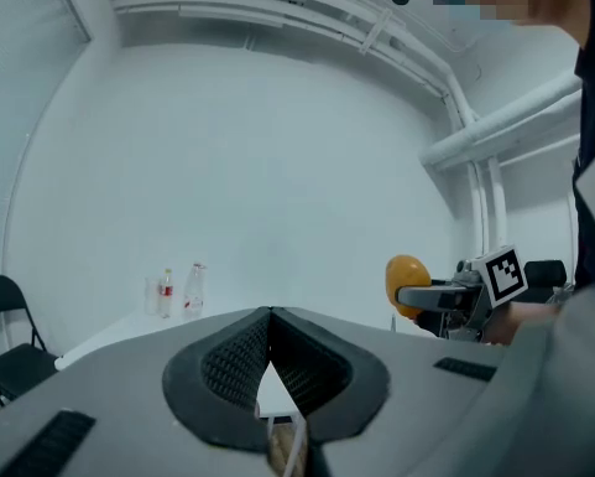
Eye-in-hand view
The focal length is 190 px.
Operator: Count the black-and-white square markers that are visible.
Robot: One marker.
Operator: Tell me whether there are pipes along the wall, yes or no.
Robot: Yes, there are white pipes.
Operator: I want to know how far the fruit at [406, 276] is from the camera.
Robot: 10.8 inches.
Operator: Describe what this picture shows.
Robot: A wide-angle view past a dark gripper shows a white room with bottles on a white table at left and, at right, another gripper with a rounded yellow-orange object at its jaws.
